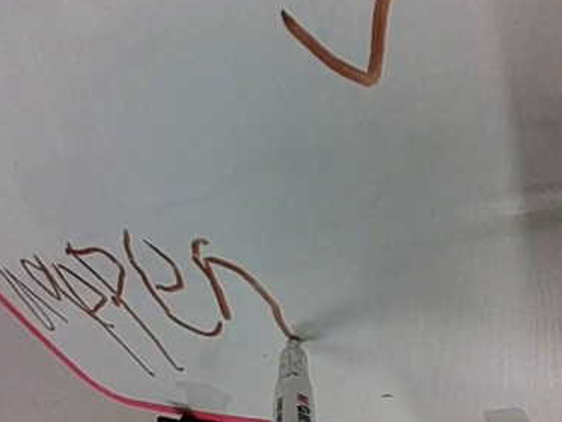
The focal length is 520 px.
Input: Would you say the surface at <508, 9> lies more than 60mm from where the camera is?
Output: yes
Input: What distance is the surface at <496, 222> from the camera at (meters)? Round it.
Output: Somewhere near 0.11m.
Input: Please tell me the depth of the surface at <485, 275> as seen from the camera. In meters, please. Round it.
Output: I'd say 0.12m.
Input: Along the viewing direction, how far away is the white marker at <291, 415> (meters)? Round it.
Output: Maybe 0.11m.
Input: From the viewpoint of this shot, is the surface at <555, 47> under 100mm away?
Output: yes
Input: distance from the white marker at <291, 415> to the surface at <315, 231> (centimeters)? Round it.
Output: Looks like 4cm.
